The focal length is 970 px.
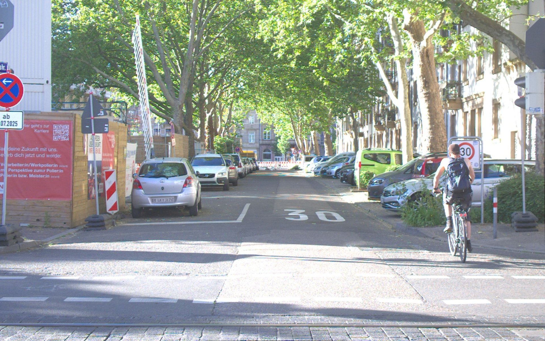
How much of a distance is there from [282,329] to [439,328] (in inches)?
60.1

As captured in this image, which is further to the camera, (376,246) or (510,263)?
(376,246)

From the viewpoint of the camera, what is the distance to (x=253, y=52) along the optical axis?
2705 inches

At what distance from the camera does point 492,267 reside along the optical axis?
46.4 feet

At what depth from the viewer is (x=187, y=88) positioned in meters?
69.2

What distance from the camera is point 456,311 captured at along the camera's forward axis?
1034 centimetres

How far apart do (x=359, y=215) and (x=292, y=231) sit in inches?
256

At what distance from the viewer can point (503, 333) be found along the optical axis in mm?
9024

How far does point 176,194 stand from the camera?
2447 cm

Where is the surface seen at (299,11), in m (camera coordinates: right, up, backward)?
(1.38, 7.52, -47.33)

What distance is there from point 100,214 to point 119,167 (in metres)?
2.52

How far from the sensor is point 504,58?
148 ft

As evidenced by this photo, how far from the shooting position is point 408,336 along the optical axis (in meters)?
8.83

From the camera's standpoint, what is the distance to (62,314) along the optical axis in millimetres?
9935

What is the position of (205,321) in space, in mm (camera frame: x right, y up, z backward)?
(-648, -1517, -9640)

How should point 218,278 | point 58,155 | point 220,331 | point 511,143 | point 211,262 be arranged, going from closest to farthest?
1. point 220,331
2. point 218,278
3. point 211,262
4. point 58,155
5. point 511,143

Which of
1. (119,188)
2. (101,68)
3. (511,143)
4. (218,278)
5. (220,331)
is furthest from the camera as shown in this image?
(101,68)

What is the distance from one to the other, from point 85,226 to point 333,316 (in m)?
12.9

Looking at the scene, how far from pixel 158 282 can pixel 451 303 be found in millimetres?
3747

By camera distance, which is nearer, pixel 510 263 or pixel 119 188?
pixel 510 263

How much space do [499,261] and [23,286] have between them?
7.42m

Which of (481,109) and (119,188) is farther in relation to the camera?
(481,109)

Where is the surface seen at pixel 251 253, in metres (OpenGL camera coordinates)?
(-0.31, -1.41, -15.89)
